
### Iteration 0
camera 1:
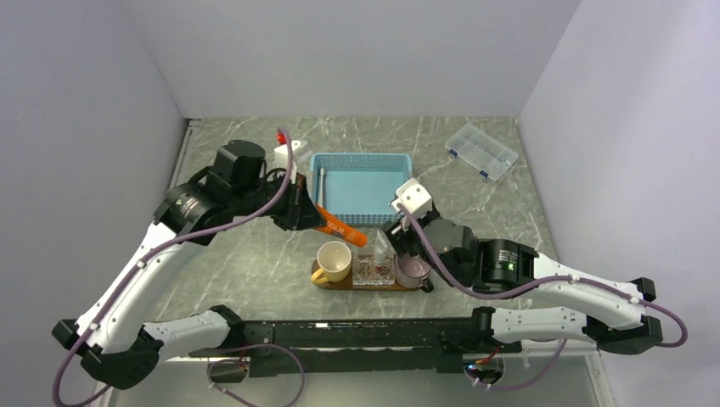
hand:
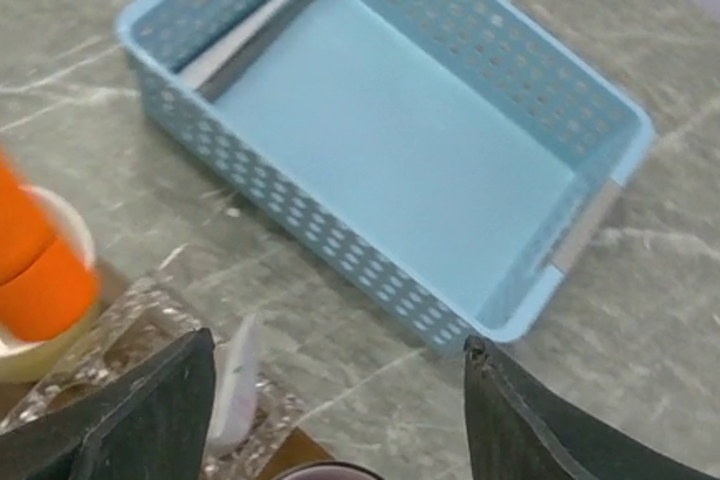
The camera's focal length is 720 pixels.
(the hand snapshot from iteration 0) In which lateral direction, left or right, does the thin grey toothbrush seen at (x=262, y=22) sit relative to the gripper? left

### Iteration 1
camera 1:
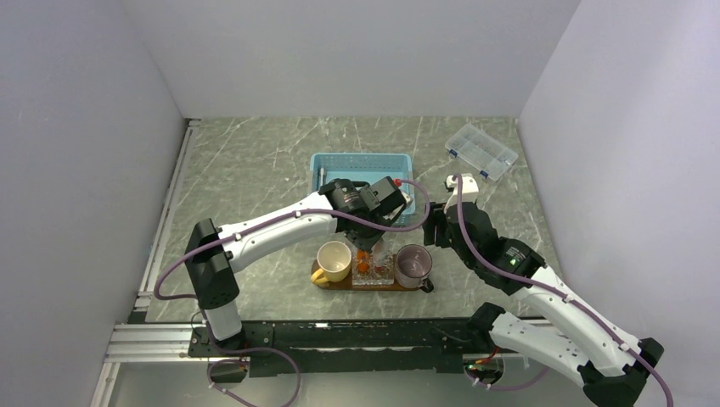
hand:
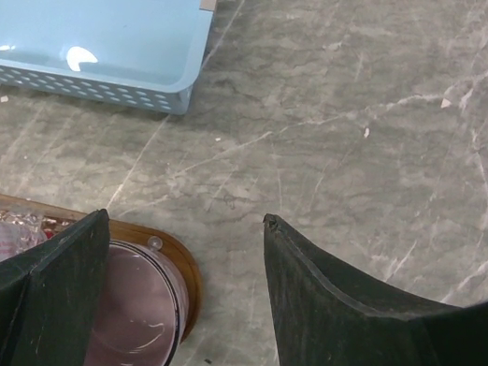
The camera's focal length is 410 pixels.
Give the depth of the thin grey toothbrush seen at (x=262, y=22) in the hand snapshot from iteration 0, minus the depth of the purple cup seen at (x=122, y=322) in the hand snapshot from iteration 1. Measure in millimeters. 212
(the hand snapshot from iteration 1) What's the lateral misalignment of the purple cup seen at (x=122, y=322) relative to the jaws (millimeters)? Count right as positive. -51
